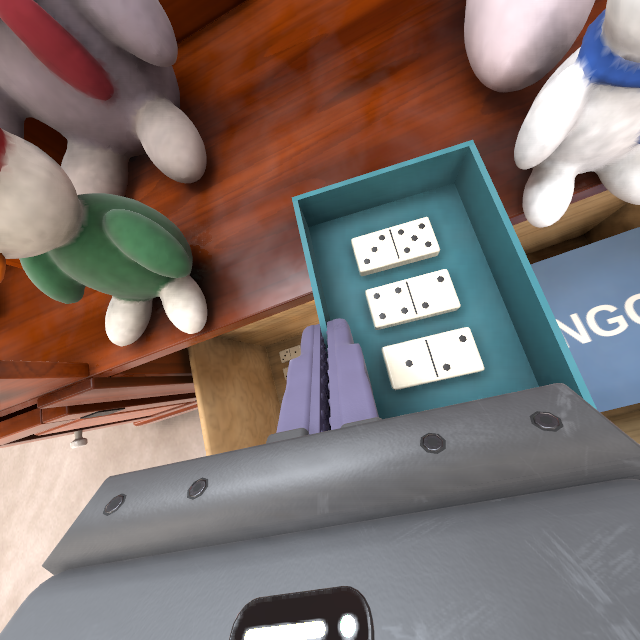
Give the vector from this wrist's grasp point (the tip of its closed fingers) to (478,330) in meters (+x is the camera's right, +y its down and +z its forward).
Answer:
(0.083, -0.004, 0.003)

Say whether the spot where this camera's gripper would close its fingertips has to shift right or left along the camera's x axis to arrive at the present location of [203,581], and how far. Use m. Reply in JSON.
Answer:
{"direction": "left", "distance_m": 0.023}

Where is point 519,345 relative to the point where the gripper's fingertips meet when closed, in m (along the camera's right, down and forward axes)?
(0.102, 0.004, -0.003)

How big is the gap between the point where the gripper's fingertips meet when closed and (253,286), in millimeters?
116

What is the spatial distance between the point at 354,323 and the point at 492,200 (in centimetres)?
9.5

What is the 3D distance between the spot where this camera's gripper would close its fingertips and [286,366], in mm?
455

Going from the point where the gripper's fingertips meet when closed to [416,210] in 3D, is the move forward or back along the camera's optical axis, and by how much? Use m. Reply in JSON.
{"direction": "forward", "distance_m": 0.026}

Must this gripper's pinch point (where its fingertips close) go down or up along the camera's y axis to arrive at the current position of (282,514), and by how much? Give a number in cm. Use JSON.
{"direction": "down", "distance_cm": 2.5}

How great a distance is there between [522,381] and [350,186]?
5.53 inches

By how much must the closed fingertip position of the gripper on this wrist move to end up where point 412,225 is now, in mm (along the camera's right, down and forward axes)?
(51, -66, 15)

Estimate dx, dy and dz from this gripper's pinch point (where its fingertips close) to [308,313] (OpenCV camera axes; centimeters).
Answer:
(-2.4, -2.1, 31.4)

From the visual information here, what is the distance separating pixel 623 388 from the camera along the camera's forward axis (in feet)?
1.105

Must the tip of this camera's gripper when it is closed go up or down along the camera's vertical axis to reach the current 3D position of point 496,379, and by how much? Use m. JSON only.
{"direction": "down", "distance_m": 0.022}

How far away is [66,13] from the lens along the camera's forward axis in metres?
0.192

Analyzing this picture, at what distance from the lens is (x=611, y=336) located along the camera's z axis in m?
0.349

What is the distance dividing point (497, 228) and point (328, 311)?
0.328 feet

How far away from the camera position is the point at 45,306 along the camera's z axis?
1.002ft

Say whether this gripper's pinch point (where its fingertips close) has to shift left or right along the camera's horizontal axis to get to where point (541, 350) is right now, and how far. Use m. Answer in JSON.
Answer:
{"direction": "right", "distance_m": 0.101}

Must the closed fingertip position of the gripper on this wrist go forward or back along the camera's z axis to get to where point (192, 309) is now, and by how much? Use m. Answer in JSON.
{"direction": "forward", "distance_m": 0.073}

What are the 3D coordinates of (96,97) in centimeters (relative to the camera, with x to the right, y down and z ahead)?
(-17.9, -17.8, 22.4)
